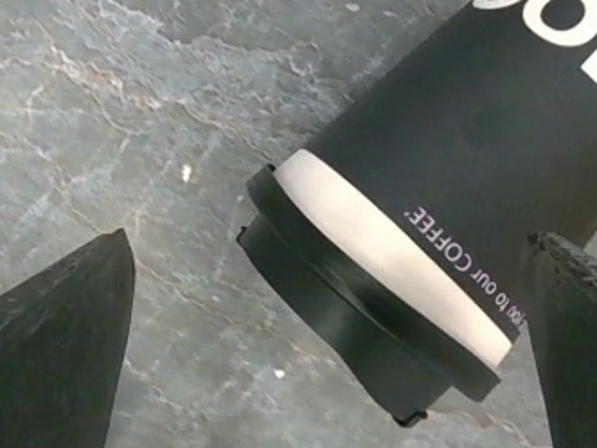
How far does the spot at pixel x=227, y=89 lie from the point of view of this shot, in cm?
About 24.6 cm from the camera.
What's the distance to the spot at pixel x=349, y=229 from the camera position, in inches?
The depth is 7.4 in.
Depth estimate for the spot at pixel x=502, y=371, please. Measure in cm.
Close to 29.2 cm.
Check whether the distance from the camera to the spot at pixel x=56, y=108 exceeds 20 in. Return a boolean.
false
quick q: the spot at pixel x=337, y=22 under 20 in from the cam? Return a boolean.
true
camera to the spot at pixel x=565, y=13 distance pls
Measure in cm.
The depth is 20.0 cm.
